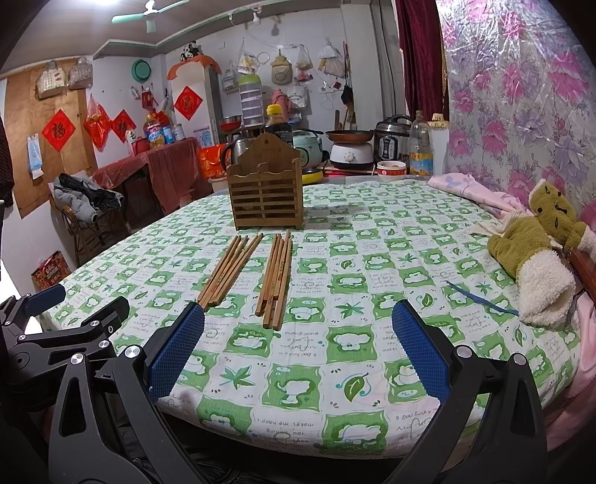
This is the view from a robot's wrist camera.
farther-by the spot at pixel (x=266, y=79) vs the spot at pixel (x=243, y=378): 204.9 centimeters
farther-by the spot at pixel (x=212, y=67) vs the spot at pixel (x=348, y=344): 187.5 centimeters
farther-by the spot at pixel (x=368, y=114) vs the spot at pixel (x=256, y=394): 197.6 centimeters
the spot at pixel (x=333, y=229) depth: 43.9 centimeters
